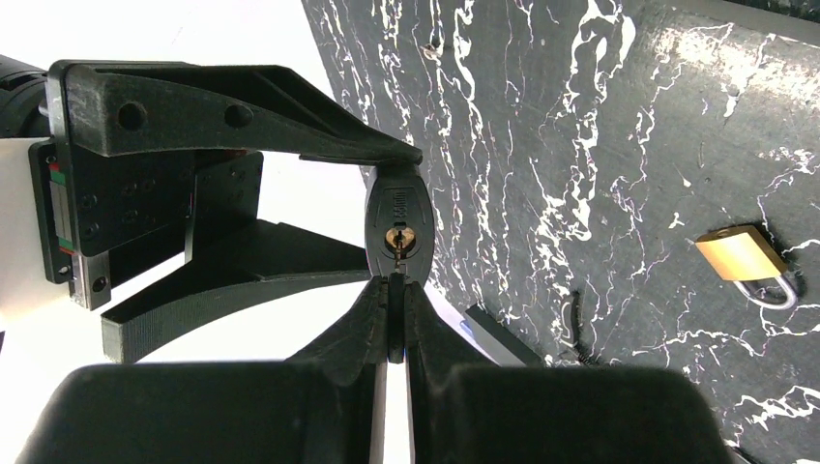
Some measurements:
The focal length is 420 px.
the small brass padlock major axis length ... 0.062 metres
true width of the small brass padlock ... 0.030 metres
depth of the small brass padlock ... 0.243 metres
